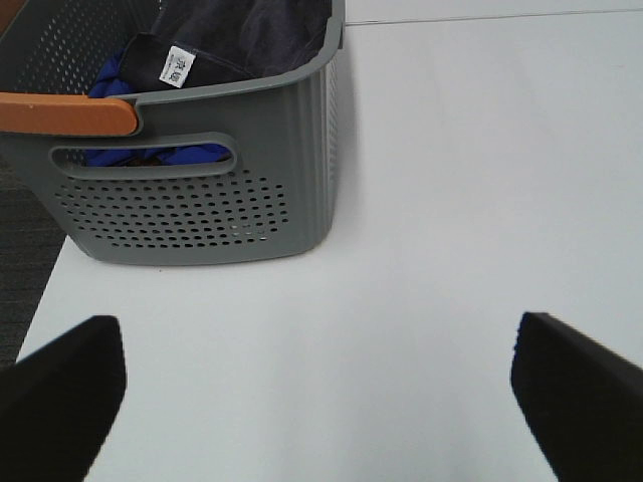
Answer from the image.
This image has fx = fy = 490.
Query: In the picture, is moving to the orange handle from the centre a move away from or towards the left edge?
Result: towards
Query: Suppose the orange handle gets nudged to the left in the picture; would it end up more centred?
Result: no
